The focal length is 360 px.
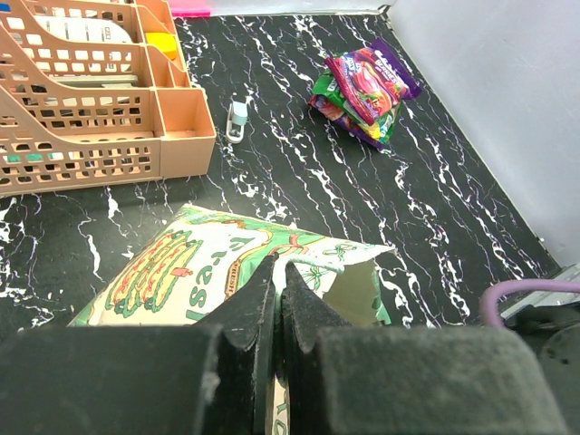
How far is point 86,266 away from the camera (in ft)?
1.37

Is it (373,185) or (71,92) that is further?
(373,185)

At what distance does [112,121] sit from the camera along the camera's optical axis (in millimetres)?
491

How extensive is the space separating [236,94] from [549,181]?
0.63 metres

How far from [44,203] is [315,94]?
1.432ft

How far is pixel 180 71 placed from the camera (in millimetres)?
535

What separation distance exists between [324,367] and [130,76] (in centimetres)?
57.3

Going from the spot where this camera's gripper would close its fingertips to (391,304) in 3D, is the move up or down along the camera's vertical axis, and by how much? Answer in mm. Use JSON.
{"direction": "down", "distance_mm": 107}

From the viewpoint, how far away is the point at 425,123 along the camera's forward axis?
0.74m

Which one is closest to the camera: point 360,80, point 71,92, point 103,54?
point 71,92

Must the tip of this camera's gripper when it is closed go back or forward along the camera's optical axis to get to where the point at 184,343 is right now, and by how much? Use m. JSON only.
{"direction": "back", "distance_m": 0.117}

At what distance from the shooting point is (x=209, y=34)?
656 millimetres

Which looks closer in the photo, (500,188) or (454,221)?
(454,221)

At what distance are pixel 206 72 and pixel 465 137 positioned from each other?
0.56 meters

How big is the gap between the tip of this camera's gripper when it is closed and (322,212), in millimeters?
418

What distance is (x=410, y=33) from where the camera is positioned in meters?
0.88

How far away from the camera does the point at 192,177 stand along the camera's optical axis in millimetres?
516

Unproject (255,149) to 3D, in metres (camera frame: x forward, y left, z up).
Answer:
(0.574, 0.046, 0.114)

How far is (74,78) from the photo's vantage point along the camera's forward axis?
19.06 inches

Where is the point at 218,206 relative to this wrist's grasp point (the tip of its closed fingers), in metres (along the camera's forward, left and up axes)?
(0.359, 0.090, 0.039)

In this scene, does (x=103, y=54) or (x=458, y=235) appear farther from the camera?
(x=458, y=235)

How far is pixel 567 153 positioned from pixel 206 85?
0.67m

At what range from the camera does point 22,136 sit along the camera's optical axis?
361mm

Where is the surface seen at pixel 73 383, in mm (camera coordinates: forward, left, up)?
(30, 18, -14)

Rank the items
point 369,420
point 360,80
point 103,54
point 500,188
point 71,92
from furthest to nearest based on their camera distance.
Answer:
point 500,188, point 360,80, point 103,54, point 71,92, point 369,420

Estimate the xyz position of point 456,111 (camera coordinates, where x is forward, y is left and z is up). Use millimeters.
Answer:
(810, -397, 249)

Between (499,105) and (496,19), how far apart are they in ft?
0.55
